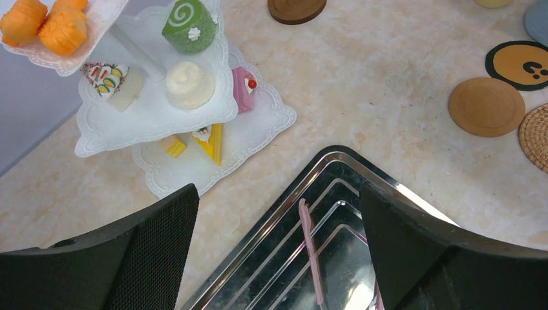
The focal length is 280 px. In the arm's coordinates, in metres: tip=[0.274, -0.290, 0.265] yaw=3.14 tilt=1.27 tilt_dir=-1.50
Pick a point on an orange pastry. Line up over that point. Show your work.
Orange pastry: at (21, 20)
Going straight down, the gripper lands at: (317, 239)
Offset right in the picture ≈ -0.177 m
Offset up in the picture ≈ 0.122 m
Picture right, in the arm's axes = (cos(yaw), sin(yaw)) = (cos(3.14), sin(3.14)) = (-1.000, 0.002)
Picture up, in the arm's axes = (-sin(yaw), cos(yaw)) = (-0.002, -1.000)
Move = offset right × picture right + offset up × picture up = -0.177 × (-1.000, 0.002) + 0.122 × (-0.002, -1.000) = (0.177, -0.122) m
Target = tip + move = (0.274, -0.290) + (0.177, -0.122) = (0.451, -0.412) m
Distance to move = √(0.177² + (-0.122)²) = 0.215 m
Already lined up (within 0.02 m)? 0.215 ≥ 0.02, so no
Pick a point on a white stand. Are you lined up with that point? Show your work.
White stand: at (153, 68)
Going straight down, the gripper lands at: (317, 239)
Offset right in the picture ≈ -0.171 m
Offset up in the picture ≈ 0.183 m
Picture right, in the arm's axes = (cos(yaw), sin(yaw)) = (cos(3.14), sin(3.14)) = (-1.000, 0.002)
Picture up, in the arm's axes = (-sin(yaw), cos(yaw)) = (-0.002, -1.000)
Move = offset right × picture right + offset up × picture up = -0.171 × (-1.000, 0.002) + 0.183 × (-0.002, -1.000) = (0.171, -0.183) m
Target = tip + move = (0.274, -0.290) + (0.171, -0.183) = (0.445, -0.473) m
Distance to move = √(0.171² + (-0.183)²) = 0.250 m
Lined up (within 0.02 m)? 0.250 ≥ 0.02, so no
